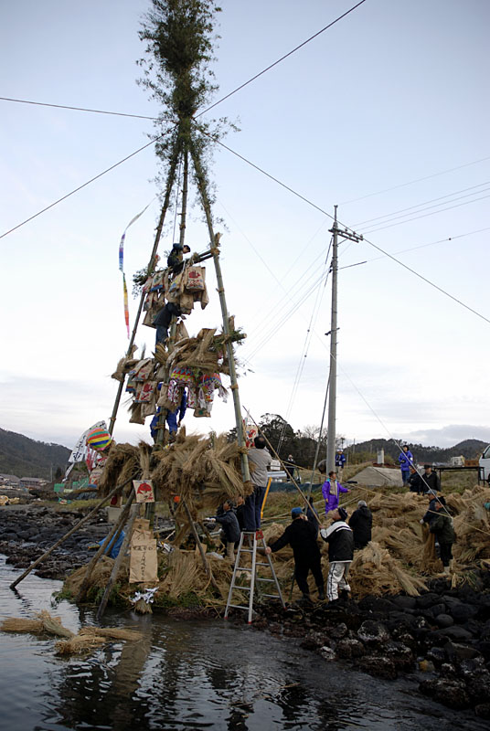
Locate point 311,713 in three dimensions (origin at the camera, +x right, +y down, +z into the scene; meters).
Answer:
(0.66, 3.49, 5.68)

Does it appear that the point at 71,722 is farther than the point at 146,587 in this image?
No

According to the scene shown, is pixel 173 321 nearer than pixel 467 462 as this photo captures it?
Yes

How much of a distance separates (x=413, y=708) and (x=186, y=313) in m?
7.50

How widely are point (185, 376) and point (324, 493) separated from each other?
720 centimetres

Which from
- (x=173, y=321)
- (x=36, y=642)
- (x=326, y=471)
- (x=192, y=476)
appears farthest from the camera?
(x=326, y=471)

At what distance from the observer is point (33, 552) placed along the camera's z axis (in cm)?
1962

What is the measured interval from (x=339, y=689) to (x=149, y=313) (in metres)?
7.62

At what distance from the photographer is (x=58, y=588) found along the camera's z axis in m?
12.9

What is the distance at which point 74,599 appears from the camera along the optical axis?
10.4 meters

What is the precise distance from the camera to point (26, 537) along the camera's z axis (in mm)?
24156

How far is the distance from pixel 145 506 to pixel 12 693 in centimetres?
525

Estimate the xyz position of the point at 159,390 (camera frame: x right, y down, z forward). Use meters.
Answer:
(-1.63, 0.48, 10.79)

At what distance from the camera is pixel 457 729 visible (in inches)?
213

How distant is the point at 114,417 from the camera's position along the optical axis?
1141cm

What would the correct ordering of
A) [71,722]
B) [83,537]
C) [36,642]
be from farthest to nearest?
[83,537] > [36,642] > [71,722]

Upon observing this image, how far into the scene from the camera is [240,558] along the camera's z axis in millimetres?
11359

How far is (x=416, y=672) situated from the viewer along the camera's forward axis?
23.5 feet

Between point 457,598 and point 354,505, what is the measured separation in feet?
27.8

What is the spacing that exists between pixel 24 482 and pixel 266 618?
227 ft

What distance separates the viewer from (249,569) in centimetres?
932

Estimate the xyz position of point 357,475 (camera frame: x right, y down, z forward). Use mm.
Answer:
(4794, 4677, 24062)

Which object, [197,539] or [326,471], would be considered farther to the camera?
[326,471]
